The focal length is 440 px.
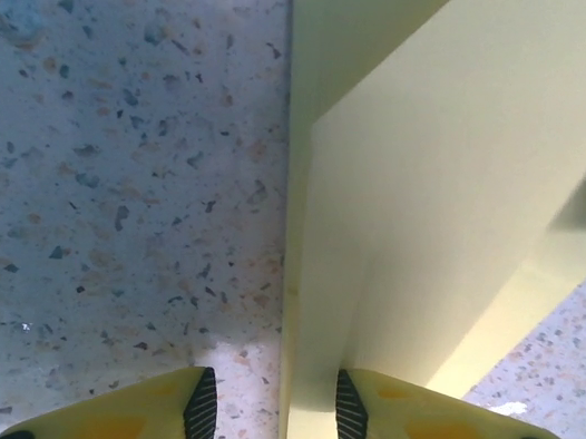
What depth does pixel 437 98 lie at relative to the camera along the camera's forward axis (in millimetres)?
94

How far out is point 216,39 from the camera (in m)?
0.078

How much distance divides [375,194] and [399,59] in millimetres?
28

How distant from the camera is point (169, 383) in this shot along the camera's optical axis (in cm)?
7.8

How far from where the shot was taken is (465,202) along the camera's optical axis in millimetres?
104

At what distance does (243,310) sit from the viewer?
3.81 inches

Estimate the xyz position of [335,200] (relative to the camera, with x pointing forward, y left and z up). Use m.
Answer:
(0.094, -0.009, 0.004)

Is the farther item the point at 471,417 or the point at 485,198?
the point at 485,198

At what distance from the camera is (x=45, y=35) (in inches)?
2.74

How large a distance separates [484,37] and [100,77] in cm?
7.7

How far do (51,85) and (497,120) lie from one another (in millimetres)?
92

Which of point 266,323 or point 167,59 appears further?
point 266,323

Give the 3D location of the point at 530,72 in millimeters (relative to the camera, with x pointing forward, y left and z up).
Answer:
(99, -53, 33)

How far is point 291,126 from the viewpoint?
87 mm

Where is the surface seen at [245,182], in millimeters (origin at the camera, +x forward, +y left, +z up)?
(88, 10, 8)

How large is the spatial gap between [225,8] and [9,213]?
2.12 inches

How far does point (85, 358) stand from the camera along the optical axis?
0.292 ft

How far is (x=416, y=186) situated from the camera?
0.098 metres

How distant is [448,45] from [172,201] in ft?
0.213

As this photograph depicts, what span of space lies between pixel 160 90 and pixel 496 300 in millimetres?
99
